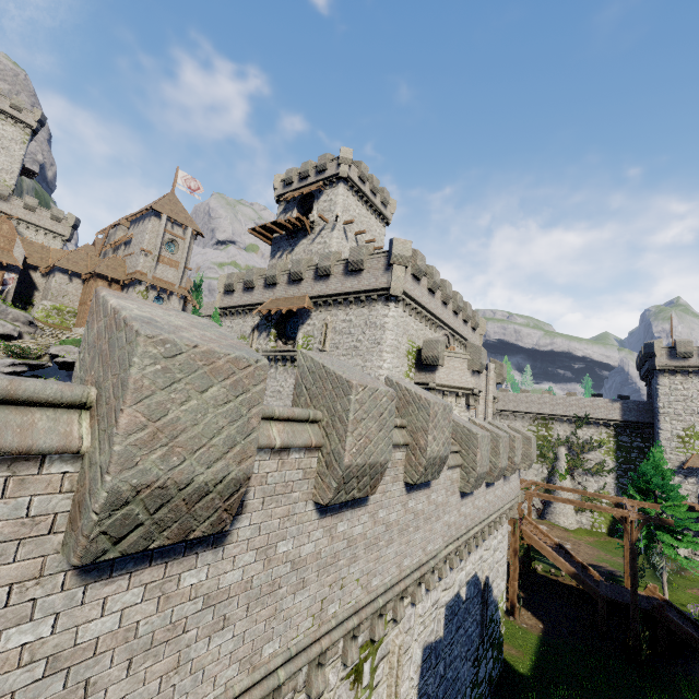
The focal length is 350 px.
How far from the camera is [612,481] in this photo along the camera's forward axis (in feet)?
140

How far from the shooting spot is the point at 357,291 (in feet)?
83.6

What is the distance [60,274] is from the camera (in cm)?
4009

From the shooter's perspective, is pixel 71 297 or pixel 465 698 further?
pixel 71 297

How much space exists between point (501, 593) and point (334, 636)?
629 inches

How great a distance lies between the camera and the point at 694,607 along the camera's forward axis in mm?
24578

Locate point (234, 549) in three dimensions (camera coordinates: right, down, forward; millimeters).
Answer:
(-1323, 2300, 4012)

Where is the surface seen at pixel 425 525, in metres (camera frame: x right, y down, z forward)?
(1.83, 4.26, 8.45)

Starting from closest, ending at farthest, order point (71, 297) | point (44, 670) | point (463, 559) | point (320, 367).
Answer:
point (44, 670) < point (320, 367) < point (463, 559) < point (71, 297)

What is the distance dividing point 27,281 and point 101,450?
2042 inches

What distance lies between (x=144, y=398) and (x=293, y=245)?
39249 millimetres

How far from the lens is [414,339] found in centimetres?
2666

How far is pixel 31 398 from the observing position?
2600mm

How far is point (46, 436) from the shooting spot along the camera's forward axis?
8.55 ft

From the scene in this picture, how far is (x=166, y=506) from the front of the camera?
2.96 meters

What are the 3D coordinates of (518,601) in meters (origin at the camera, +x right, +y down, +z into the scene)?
(11.64, 17.37, 24.11)

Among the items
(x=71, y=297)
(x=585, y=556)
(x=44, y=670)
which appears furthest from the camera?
(x=71, y=297)

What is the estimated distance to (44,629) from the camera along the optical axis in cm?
264

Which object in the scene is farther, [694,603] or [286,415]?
[694,603]

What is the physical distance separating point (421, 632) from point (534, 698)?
454 inches

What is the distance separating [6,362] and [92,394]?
32.4m

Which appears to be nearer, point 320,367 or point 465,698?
point 320,367

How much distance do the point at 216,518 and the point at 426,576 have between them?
24.6 ft
